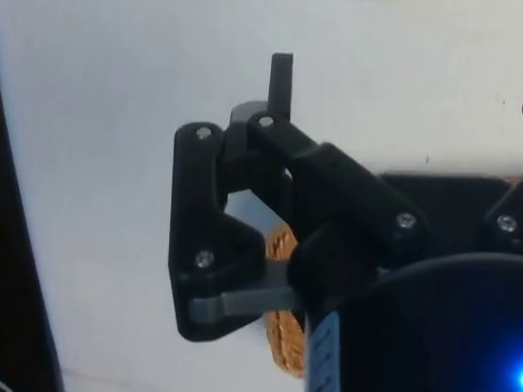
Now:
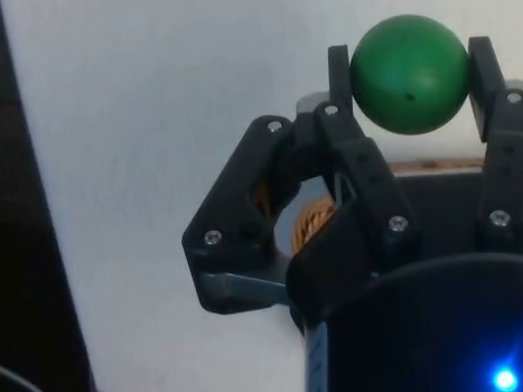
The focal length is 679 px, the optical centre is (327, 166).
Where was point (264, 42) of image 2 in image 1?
[241, 78]
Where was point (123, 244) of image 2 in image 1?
[98, 250]
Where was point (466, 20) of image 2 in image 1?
[418, 64]
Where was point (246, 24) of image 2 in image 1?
[226, 63]
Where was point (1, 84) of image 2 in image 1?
out of view
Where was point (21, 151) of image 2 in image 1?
out of view
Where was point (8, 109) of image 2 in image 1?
out of view
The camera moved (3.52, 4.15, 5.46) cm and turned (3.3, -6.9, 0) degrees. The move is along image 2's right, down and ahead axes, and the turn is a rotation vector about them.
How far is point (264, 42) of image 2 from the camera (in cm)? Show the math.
In image 1: (241, 78)
Lens distortion: small
With the camera's turn undone = (241, 78) rotated by (-3.3, 6.9, 0) degrees = (324, 118)
Parallax in y = 118 - 42 = 76 px
Pixels from centre = 118 - 166 = -48 px
Depth = (focal length × move down - pixels from centre × move ahead) / parallax = (679 × 4.15 - (-48) × 5.46) / 76 = (2817.85 - (-262.08)) / 76 = 3079.93 / 76 = 40.5 cm
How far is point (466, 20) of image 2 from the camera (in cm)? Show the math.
In image 1: (418, 64)
Lens distortion: small
With the camera's turn undone = (418, 64) rotated by (-3.3, 6.9, 0) degrees = (502, 102)
Parallax in y = 102 - 20 = 82 px
Pixels from centre = 102 - 166 = -64 px
Depth = (focal length × move down - pixels from centre × move ahead) / parallax = (679 × 4.15 - (-64) × 5.46) / 82 = (2817.85 - (-349.44)) / 82 = 3167.29 / 82 = 38.6 cm
